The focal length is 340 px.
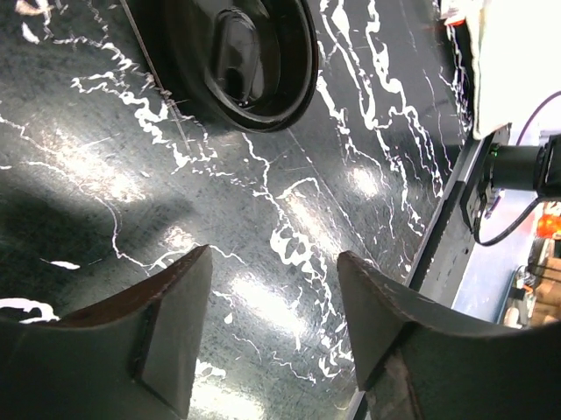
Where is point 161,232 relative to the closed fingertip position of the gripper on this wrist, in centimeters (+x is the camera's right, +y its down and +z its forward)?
(-5.6, -1.0, 1.5)

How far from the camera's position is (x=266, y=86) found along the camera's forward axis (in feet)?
0.632

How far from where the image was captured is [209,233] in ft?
0.602

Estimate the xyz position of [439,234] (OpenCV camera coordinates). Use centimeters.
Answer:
(19.7, 2.7, 42.5)

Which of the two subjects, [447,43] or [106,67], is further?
[447,43]

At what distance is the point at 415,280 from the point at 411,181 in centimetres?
12.9

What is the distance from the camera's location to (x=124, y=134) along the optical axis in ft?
0.478

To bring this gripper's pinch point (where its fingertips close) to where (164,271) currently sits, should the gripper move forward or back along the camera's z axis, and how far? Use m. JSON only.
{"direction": "back", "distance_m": 0.040}

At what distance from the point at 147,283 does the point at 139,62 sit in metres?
0.100

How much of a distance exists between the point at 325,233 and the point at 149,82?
0.159 m

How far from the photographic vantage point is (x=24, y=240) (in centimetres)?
12.6

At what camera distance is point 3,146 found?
11.8cm

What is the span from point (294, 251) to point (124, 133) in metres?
0.132

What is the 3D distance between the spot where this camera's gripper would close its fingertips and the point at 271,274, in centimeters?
7.6

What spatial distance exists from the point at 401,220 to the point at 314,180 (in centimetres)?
14.7

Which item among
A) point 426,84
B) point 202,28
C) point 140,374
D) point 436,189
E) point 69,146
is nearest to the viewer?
point 140,374

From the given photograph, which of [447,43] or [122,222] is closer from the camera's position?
[122,222]

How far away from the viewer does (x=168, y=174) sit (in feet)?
0.533

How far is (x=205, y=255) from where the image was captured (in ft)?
0.446

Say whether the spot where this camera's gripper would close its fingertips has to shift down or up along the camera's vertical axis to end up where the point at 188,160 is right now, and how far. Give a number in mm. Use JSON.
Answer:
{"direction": "up", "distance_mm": 45}

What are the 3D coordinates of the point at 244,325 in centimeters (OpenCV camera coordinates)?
(-2.3, 6.9, 21.1)

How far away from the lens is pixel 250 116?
0.519ft

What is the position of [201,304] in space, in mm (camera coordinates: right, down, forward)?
(-30, 35, 128)

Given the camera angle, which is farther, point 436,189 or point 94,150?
point 436,189

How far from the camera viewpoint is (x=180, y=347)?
10.2cm

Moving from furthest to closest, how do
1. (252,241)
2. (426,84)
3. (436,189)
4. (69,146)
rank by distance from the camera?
(436,189), (426,84), (252,241), (69,146)
